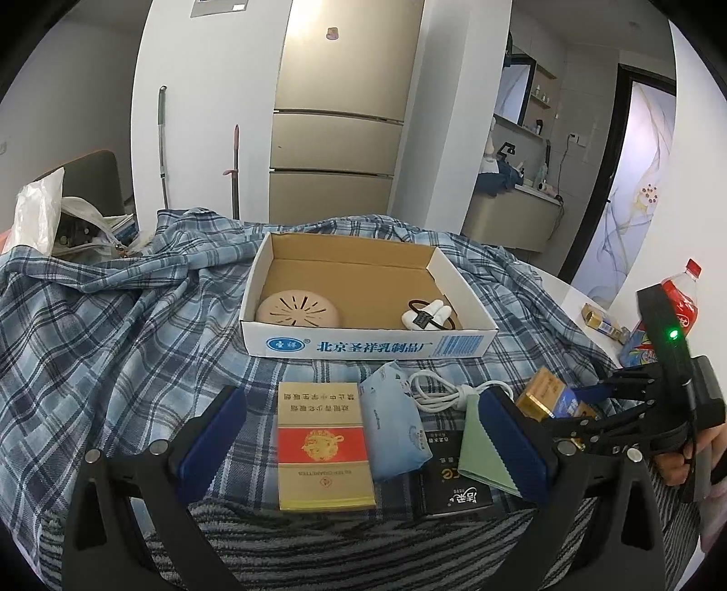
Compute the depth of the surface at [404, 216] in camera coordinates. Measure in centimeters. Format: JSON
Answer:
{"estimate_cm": 163.2}
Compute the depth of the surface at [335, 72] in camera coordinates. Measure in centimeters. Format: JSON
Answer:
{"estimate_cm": 78.2}
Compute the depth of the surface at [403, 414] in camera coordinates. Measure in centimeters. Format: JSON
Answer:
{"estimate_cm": 16.7}
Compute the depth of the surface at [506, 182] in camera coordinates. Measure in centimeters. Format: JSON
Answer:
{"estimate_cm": 126.3}
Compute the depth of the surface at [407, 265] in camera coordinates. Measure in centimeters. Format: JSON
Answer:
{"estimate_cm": 40.7}
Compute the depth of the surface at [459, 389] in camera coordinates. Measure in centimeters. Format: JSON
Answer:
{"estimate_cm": 21.7}
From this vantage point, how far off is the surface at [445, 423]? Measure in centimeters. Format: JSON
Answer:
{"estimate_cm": 20.9}
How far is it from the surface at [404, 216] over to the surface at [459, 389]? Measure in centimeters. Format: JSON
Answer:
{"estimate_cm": 155.3}
